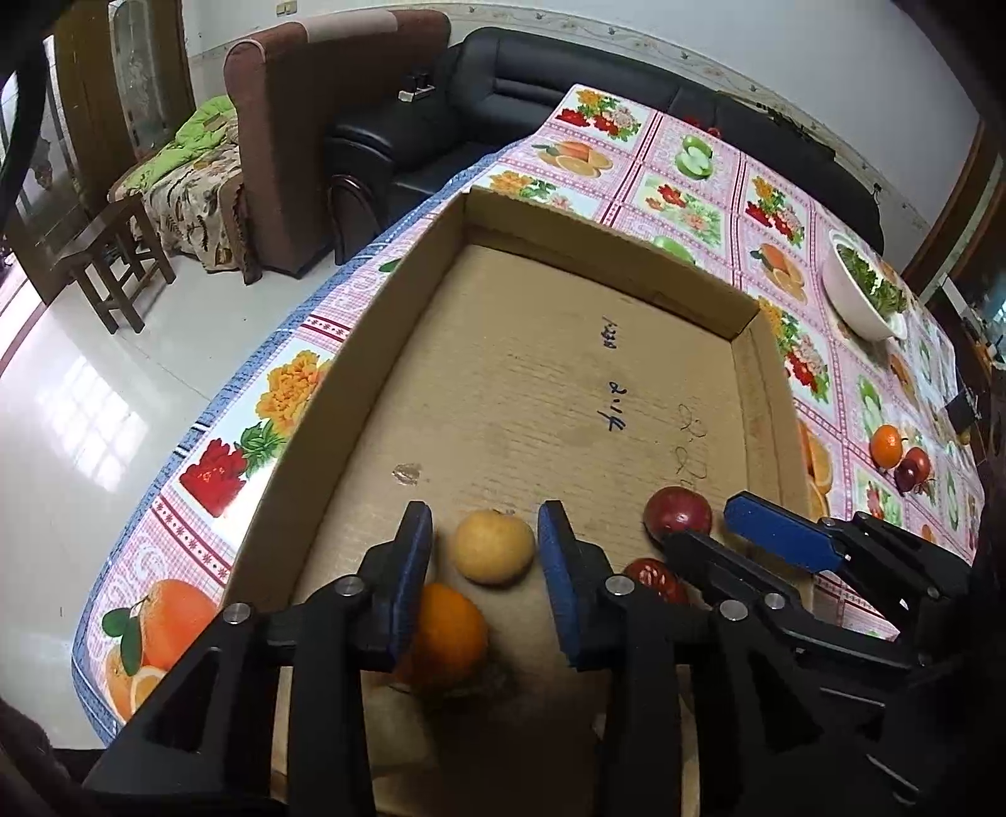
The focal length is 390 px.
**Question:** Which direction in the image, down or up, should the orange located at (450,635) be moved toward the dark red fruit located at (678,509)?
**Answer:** up

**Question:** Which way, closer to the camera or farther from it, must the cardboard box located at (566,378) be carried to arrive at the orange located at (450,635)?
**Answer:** closer

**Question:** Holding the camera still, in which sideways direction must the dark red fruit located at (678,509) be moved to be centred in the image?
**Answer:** left

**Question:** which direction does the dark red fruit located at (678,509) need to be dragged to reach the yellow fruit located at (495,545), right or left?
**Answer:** left

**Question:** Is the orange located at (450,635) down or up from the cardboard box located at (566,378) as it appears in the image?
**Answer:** down

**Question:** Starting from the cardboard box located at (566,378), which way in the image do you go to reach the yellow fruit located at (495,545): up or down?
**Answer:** down

